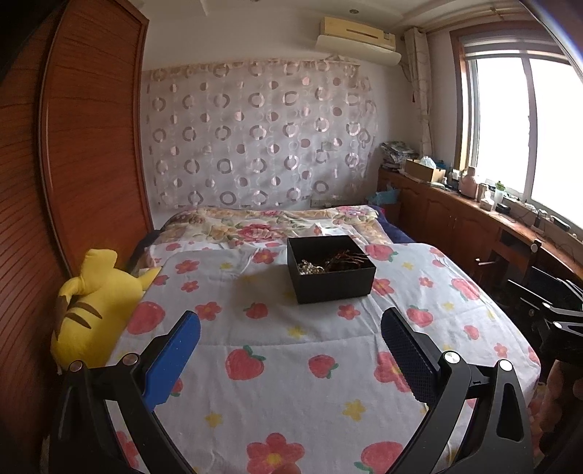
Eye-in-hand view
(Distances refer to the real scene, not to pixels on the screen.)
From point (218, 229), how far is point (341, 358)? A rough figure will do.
109 cm
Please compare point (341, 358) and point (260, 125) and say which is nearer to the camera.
Point (341, 358)
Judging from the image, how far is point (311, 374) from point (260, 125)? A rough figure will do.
208 cm
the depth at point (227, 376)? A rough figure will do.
23 cm
